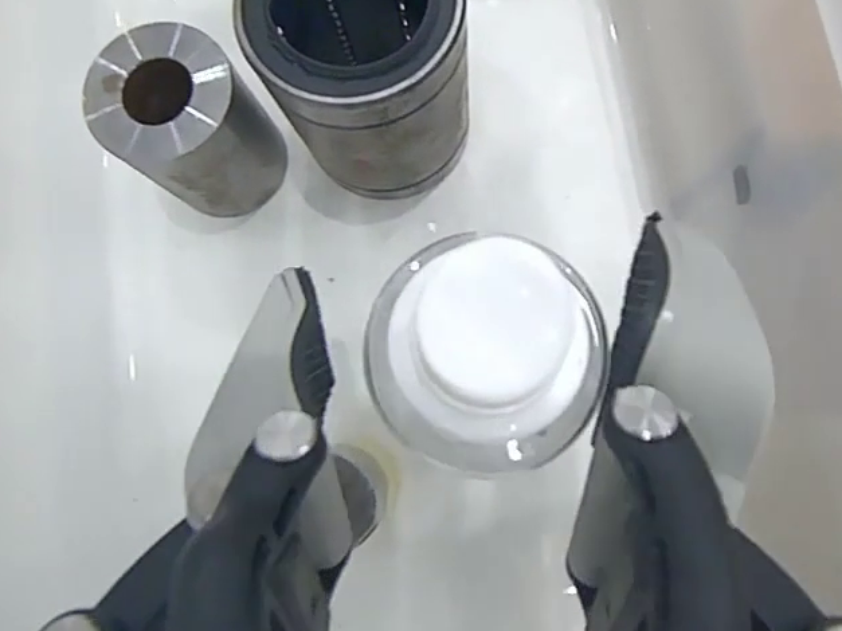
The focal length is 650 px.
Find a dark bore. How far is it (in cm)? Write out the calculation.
Location: (160, 89)
Endpoints: (130, 117), (182, 66)
Size in the image = √((182 - 130)² + (117 - 66)²) = 73 px
True size ≈ 1.8 cm
Depth = focal length × true size / size in the image = 650 × 1.8 / 73 = 16.0 cm
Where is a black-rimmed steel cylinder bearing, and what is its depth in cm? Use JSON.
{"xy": [351, 0], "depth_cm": 15.8}
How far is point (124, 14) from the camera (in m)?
0.217
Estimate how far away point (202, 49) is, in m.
0.159
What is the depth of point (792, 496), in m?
0.146
